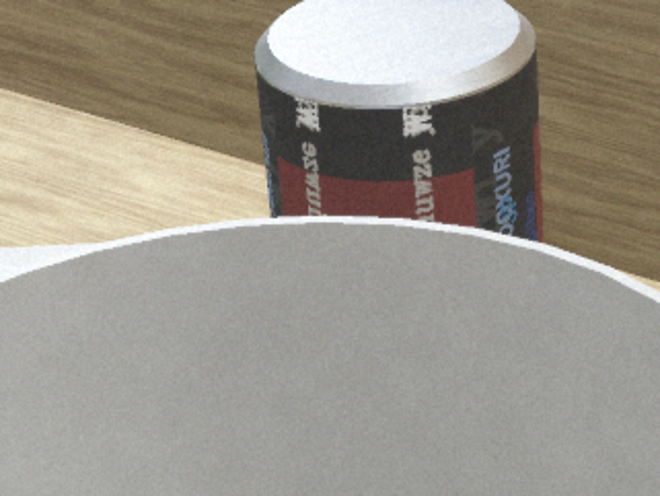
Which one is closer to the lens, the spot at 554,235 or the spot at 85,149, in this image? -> spot at 85,149
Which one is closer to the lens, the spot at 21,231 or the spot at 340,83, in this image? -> spot at 340,83
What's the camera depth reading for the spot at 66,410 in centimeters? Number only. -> 55.3
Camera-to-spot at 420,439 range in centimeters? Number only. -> 56.5
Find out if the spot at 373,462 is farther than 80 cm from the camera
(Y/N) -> N.
